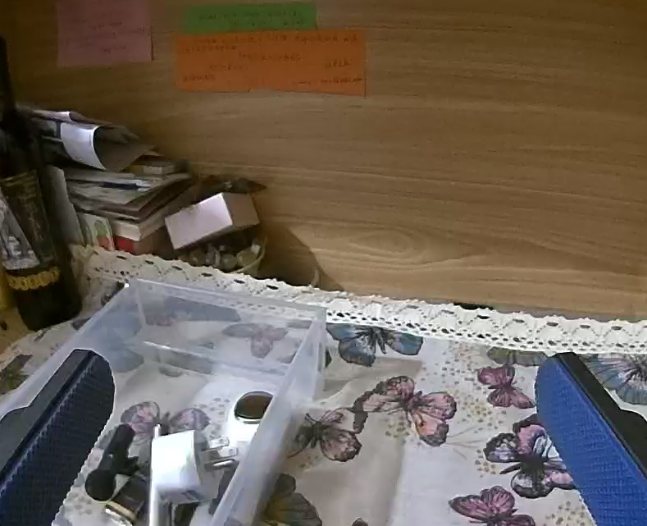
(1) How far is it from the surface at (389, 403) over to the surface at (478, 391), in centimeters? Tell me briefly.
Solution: They're about 7 centimetres apart.
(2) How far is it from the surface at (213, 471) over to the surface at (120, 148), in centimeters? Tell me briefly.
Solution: They're about 38 centimetres apart.
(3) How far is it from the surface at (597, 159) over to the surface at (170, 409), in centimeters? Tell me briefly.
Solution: They're about 43 centimetres apart.
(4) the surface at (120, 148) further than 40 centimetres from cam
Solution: Yes
